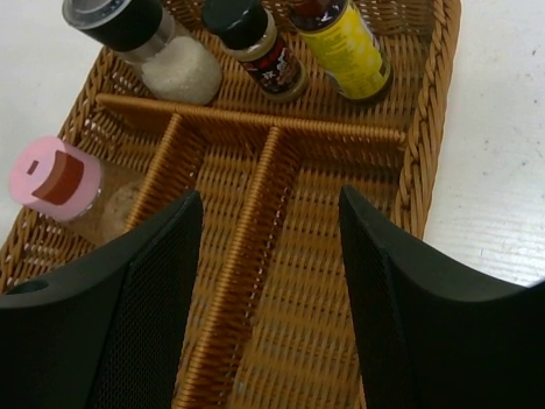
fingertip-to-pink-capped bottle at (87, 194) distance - 18.8 centimetres
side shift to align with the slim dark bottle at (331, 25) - right 3.2 centimetres
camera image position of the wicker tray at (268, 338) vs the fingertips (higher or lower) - lower
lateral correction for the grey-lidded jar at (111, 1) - left
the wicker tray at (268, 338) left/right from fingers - left 0.6 centimetres
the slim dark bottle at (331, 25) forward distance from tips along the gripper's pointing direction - 13.7 centimetres
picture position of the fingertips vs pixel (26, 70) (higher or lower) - lower
